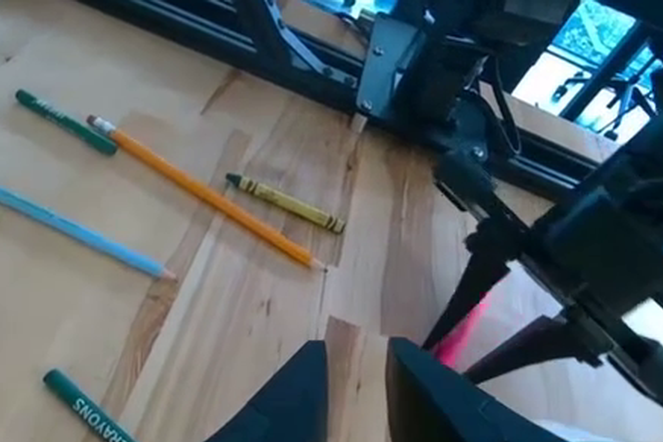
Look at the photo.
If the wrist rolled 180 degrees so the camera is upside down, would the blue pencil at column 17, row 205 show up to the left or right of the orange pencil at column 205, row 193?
right
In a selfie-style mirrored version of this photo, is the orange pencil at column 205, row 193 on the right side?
yes
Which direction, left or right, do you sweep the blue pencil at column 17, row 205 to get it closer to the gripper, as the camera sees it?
right
